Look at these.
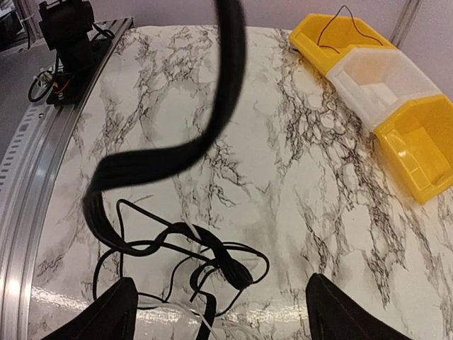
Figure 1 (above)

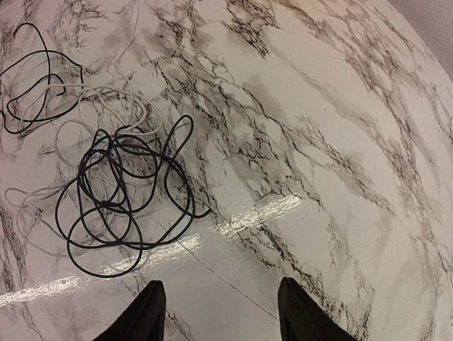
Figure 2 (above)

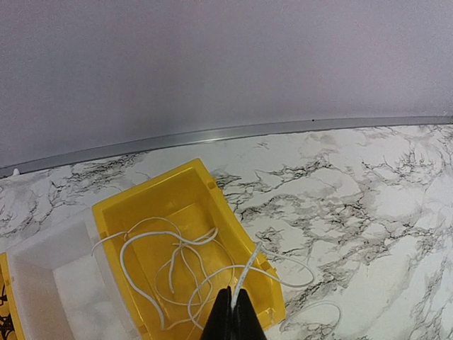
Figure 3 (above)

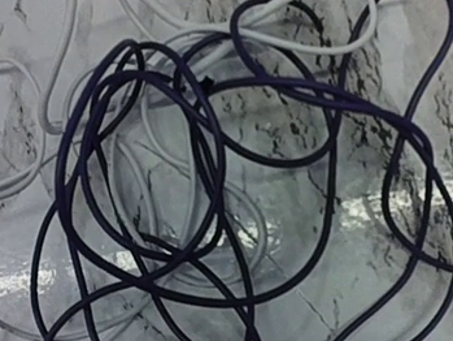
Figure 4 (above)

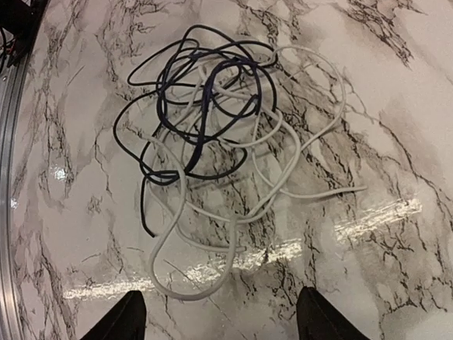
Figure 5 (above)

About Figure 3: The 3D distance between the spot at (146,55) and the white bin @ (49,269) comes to 28.6 cm.
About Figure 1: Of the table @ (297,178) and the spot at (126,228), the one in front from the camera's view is the spot at (126,228).
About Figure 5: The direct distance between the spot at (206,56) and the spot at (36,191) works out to 20.3 cm.
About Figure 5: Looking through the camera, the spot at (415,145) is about 12.2 cm away.
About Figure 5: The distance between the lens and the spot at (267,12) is 17.7 cm.
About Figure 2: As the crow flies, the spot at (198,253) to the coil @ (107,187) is 9.0 cm.
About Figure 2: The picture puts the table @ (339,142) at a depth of 20.5 cm.
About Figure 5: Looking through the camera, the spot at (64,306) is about 17.1 cm away.
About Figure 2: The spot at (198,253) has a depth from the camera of 17.3 cm.
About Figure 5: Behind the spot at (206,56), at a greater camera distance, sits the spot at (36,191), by 3.3 cm.
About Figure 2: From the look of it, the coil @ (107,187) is 18.5 cm from the camera.
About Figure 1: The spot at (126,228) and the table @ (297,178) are 19.8 cm apart.
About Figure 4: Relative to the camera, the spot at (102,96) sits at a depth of 10.9 cm.
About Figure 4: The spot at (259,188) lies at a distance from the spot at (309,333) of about 4.0 cm.
